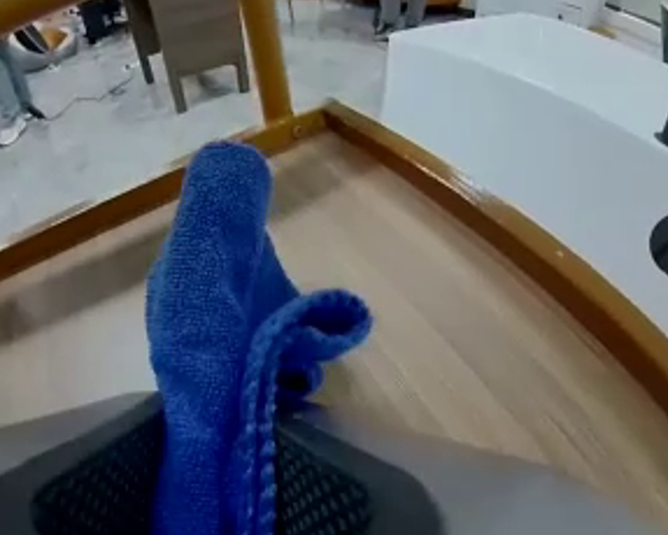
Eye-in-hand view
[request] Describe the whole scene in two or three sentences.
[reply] A gripper holds a folded blue cloth above a light wooden surface edged with a raised brown wooden frame. Beyond it are a shiny pale floor, a large white piece of furniture and, at the top of the view, parts of people's legs.
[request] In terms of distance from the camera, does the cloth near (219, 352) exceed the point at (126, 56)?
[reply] No
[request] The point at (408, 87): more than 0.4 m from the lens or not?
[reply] Yes
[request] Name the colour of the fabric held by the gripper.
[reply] The fabric is blue.
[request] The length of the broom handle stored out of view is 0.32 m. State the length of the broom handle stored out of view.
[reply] The broom handle is 0.32 m long.
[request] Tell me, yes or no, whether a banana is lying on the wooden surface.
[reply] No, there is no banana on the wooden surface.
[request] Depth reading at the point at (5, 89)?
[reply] 1.571 m
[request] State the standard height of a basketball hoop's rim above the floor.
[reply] A standard basketball rim is 10 feet, or about 3.05 metres, above the floor.
